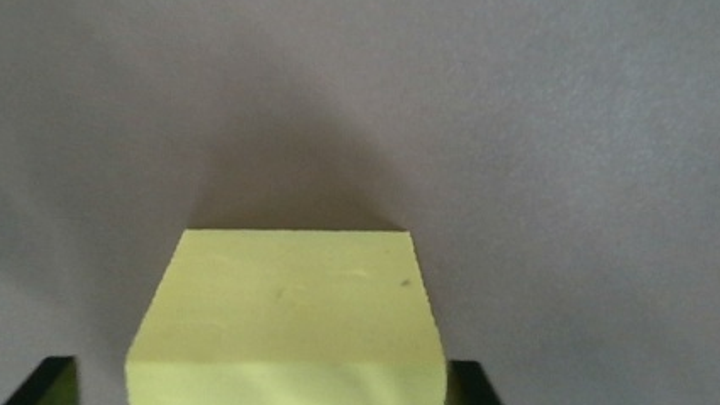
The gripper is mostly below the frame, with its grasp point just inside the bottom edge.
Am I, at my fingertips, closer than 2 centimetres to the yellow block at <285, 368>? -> no
